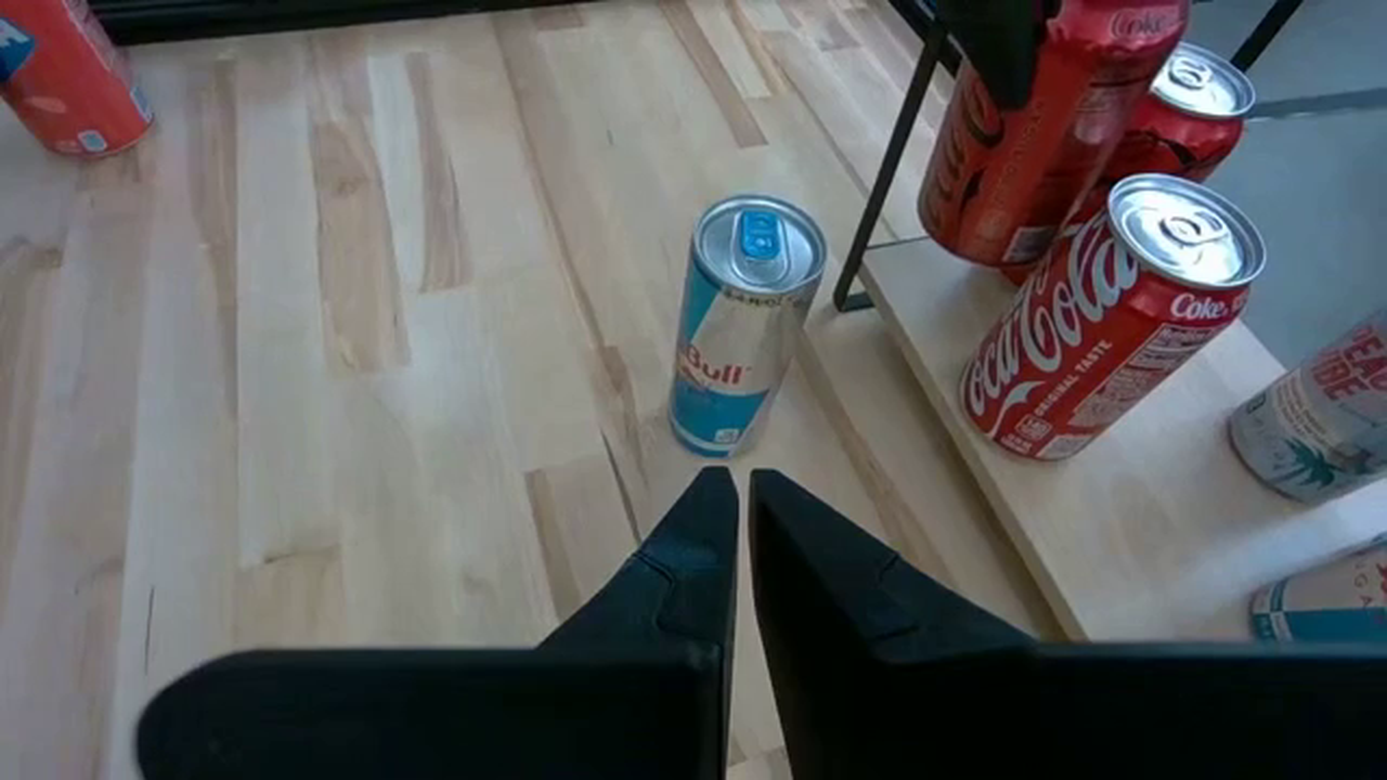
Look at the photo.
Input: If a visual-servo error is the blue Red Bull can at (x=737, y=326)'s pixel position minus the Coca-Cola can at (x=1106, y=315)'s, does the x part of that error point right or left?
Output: left
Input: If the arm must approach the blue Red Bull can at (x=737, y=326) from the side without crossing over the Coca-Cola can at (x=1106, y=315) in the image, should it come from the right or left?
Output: left
